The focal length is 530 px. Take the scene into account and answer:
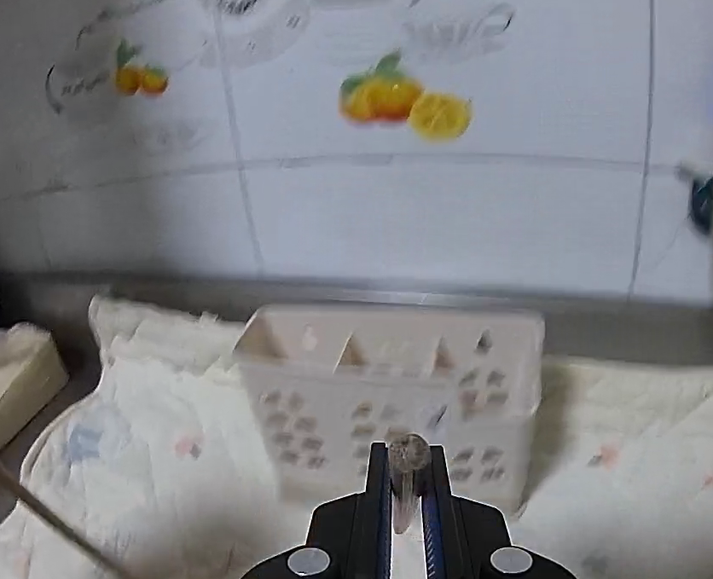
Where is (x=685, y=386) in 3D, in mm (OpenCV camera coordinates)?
(271, 77, 367)

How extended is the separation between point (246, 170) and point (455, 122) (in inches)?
7.32

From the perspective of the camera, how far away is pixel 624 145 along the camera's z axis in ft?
1.103

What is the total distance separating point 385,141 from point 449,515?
342 mm

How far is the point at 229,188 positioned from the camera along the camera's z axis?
1.515 feet

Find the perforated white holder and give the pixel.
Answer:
(392,398)

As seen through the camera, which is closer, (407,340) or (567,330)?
(407,340)

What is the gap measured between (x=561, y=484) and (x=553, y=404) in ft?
0.227

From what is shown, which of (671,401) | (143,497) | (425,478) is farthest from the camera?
(143,497)

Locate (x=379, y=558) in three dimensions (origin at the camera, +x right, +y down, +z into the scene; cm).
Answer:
(0.3, 4.5, 8.0)

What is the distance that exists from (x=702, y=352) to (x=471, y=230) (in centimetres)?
22.1

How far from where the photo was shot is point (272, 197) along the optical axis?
45.4 centimetres

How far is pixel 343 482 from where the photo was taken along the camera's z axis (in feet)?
1.181

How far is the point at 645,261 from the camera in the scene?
0.372 metres

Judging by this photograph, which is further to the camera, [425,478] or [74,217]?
[74,217]

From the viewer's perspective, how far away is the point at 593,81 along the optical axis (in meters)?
0.322

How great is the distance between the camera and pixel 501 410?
0.304 metres

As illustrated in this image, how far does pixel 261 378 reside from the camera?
0.329 metres
